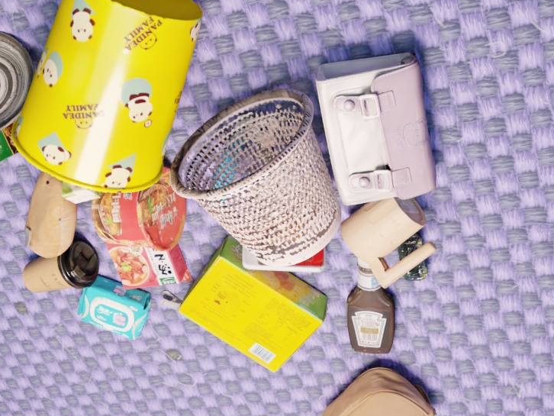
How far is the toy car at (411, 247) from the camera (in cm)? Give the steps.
Opposite edges: (413, 234), (421, 280)
Actual size across the view ≈ 7.3 cm
Apparent size = √((421 - 413)² + (280 - 234)²) = 47 px
Focal length ≈ 700 px
Distance = focal length · actual size / apparent size = 700 · 7.3 / 47 = 108.7 cm
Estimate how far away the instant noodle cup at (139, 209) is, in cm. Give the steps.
Opposite edges: (91, 208), (186, 208)
Actual size across the view ≈ 15.4 cm
Apparent size = 186 - 91 = 95 px
Distance = focal length · actual size / apparent size = 700 · 15.4 / 95 = 113.5 cm
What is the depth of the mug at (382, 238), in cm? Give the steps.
Opposite edges: (358, 259), (422, 211)
Actual size across the view ≈ 12.2 cm
Apparent size = √((422 - 358)² + (259 - 211)²) = 80 px
Distance = focal length · actual size / apparent size = 700 · 12.2 / 80 = 106.8 cm
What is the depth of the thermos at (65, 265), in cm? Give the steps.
Opposite edges: (27, 288), (97, 254)
Actual size across the view ≈ 14.2 cm
Apparent size = √((97 - 27)² + (288 - 254)²) = 78 px
Distance = focal length · actual size / apparent size = 700 · 14.2 / 78 = 127.4 cm
